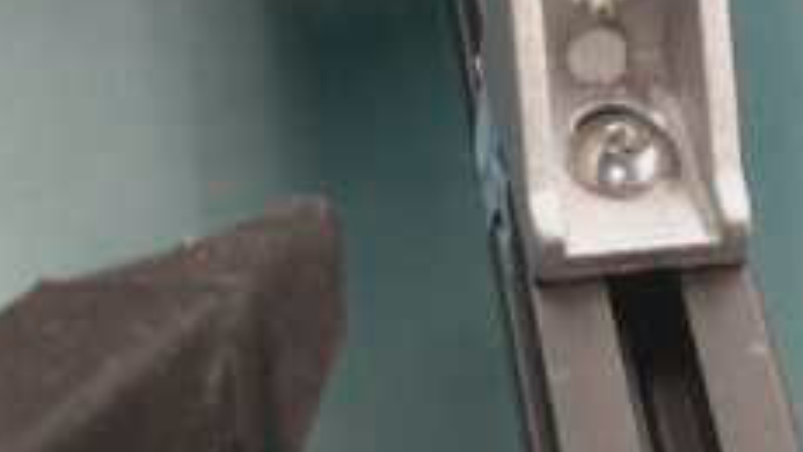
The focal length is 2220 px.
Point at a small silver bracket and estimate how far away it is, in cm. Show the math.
Pixel: (613, 22)
Opposite edges: (487, 56), (726, 36)
Size in pixels = √((726 − 487)² + (56 − 36)²) = 240 px
Physical size ≈ 2.1 cm
Distance = focal length × physical size ÷ size in pixels = 2220 × 2.1 ÷ 240 = 19.4 cm
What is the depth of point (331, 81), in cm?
25.0
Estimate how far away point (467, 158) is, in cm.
24.4
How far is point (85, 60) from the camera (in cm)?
25.0
